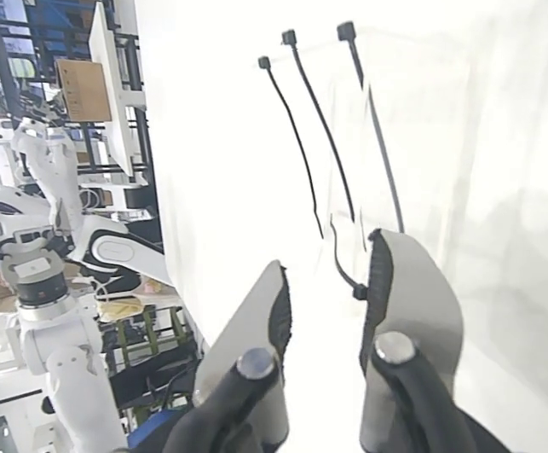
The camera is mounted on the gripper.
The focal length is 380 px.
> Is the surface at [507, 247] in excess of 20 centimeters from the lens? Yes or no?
no
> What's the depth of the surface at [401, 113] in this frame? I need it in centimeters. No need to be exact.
15 centimeters
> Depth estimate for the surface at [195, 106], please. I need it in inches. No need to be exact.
18 inches
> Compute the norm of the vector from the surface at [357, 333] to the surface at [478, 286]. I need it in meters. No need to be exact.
0.09 meters
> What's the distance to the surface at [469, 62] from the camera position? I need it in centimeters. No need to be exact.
11 centimeters
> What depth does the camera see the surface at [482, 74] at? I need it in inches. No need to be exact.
4 inches
